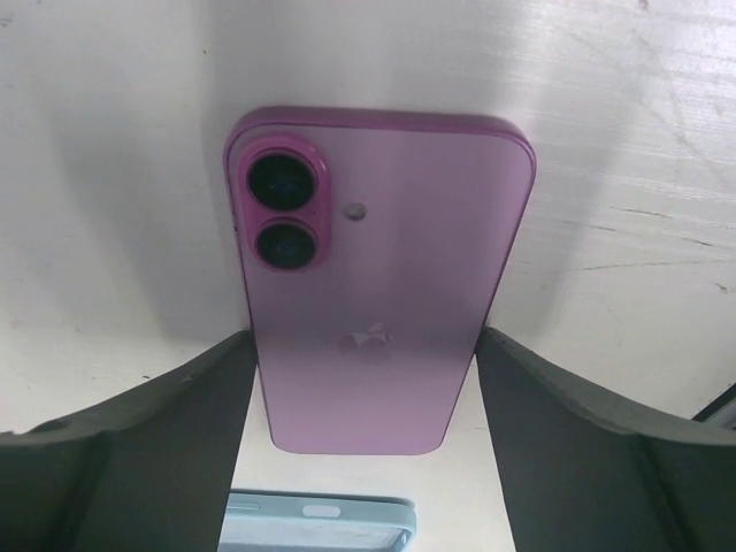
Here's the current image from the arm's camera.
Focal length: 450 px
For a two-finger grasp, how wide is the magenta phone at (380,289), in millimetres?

73 millimetres

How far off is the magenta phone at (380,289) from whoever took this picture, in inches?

5.0 inches

